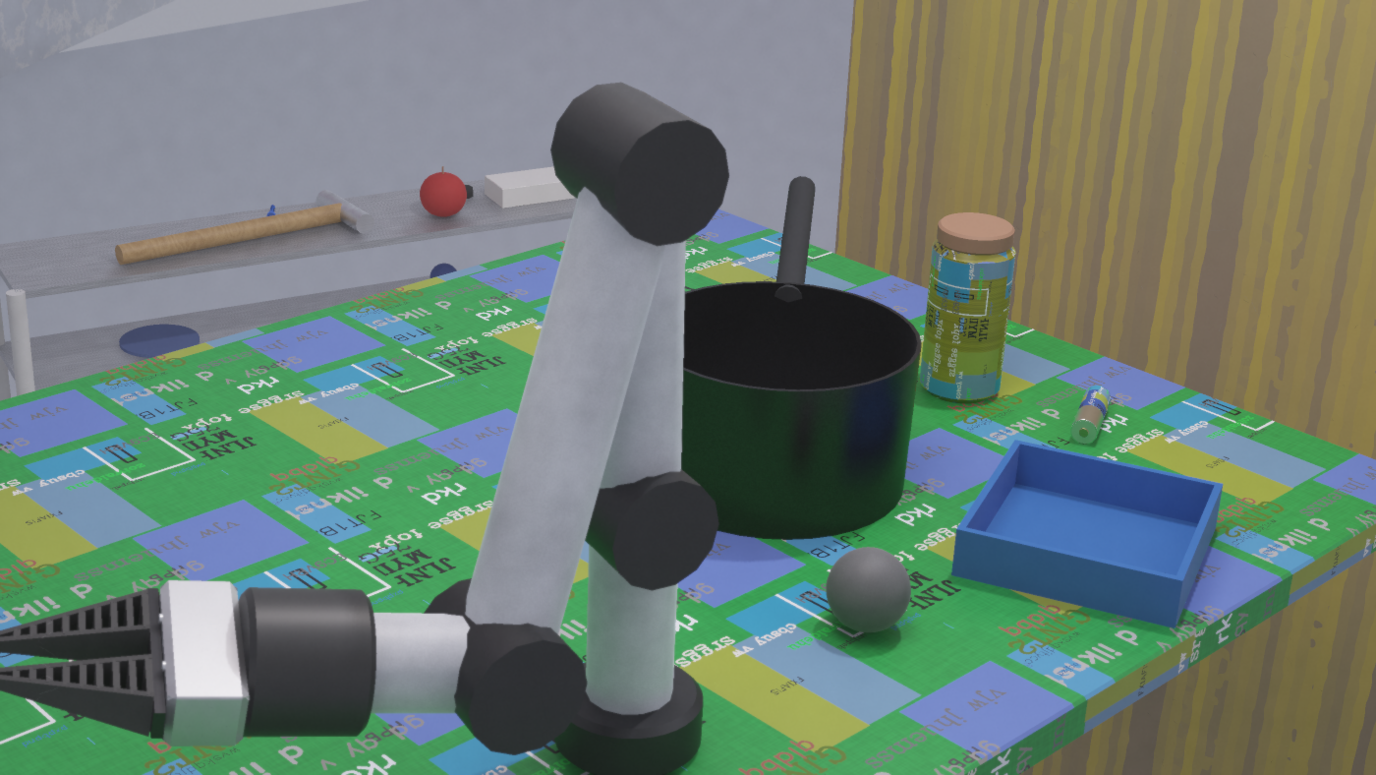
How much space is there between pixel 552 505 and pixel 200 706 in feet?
0.641

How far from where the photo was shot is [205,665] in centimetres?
96.2

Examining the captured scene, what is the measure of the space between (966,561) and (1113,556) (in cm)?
11.2

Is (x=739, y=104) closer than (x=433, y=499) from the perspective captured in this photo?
No

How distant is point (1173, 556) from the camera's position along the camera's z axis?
1402mm

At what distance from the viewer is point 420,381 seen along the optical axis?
1.622 metres

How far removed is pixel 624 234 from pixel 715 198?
1.99 inches

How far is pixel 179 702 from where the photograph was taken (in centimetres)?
94.2

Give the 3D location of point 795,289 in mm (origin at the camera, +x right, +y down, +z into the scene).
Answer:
(82, -74, 1534)

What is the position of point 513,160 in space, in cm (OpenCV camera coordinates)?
(-43.3, -56.3, 502.2)

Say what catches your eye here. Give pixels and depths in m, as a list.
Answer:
- jar (967, 307): 1.584 m
- tray (1092, 525): 1.438 m

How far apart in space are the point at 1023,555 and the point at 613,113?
490 mm

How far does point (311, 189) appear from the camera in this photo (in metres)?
4.768

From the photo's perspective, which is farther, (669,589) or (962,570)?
(962,570)

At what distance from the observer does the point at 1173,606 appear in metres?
1.314

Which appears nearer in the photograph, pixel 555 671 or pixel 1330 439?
pixel 555 671

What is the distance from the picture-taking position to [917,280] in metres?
2.165

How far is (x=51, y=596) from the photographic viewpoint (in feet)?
4.261
